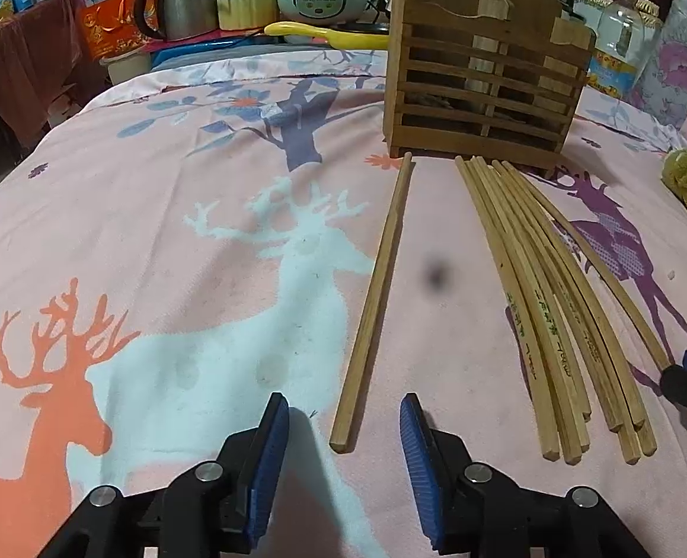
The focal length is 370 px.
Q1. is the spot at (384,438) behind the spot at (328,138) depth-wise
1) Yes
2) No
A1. 2

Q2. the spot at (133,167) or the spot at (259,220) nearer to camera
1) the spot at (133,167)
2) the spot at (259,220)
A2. 2

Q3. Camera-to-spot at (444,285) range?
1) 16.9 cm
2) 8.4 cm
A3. 1

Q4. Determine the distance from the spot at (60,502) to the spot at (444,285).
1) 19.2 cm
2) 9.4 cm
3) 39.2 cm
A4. 1

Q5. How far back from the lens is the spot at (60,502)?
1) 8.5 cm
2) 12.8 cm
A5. 1

